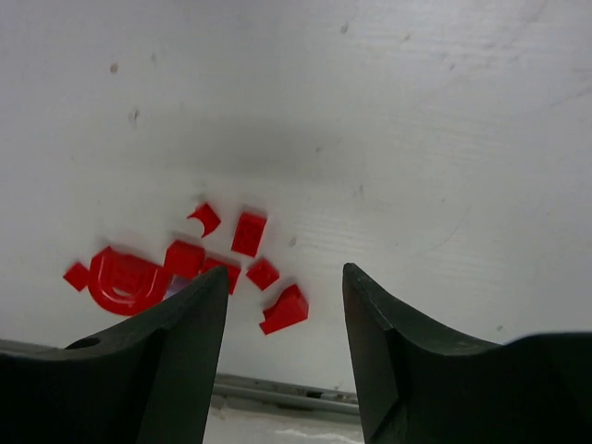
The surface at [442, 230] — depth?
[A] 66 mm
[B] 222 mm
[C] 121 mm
B
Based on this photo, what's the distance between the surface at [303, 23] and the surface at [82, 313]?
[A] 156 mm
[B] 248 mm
B
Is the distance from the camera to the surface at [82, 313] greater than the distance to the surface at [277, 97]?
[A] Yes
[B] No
A
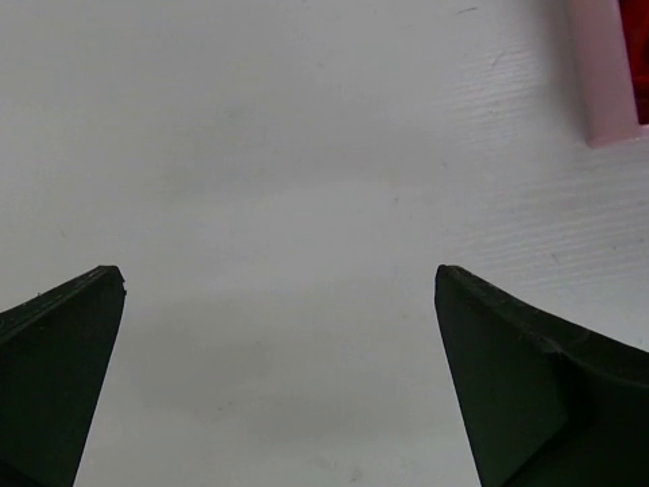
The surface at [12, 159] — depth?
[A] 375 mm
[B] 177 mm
A
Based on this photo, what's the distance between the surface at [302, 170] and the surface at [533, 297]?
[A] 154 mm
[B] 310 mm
A
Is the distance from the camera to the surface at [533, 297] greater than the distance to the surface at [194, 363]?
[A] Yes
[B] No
B
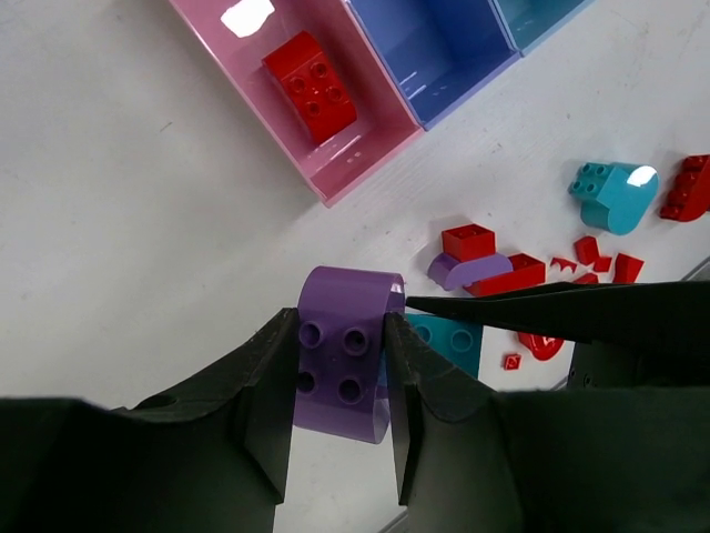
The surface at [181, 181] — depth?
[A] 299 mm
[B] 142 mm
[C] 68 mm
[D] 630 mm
A
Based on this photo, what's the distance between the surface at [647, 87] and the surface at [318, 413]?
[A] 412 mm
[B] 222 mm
A
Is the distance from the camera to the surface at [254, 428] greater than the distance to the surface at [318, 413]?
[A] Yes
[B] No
B
